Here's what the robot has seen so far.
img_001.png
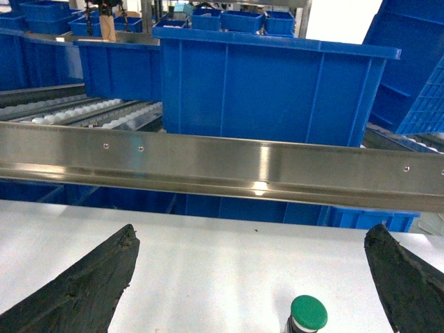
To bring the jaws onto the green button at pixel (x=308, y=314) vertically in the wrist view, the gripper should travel 20.0 cm down.
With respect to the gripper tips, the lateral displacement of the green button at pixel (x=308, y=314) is 7.3 cm to the right.
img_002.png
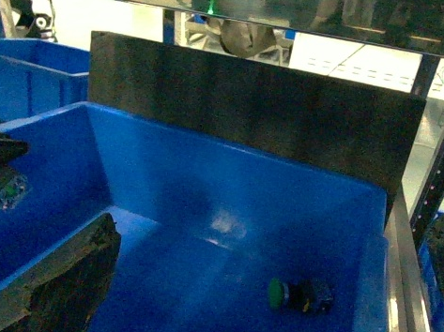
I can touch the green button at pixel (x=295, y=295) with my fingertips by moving 5.5 cm to the right, 33.2 cm down and 23.6 cm forward.
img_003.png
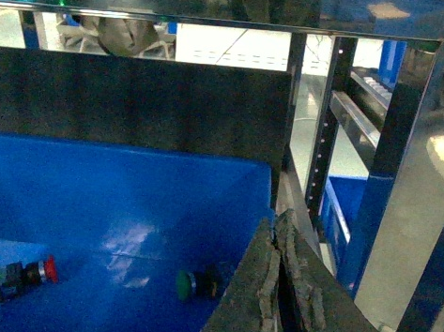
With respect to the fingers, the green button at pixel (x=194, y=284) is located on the left.
